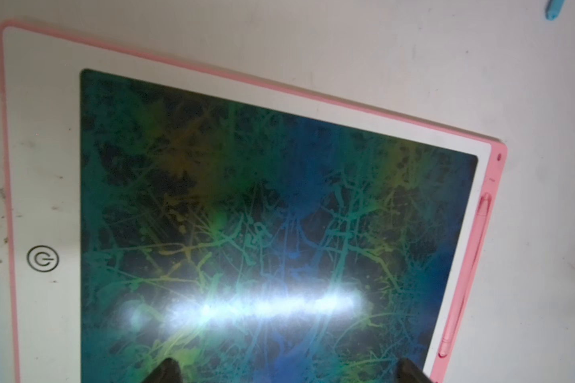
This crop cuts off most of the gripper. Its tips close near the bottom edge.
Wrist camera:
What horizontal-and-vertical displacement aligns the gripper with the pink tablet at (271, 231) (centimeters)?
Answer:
left by 1.0 and up by 1.1
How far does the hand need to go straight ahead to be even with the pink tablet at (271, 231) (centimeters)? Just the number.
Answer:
7.7
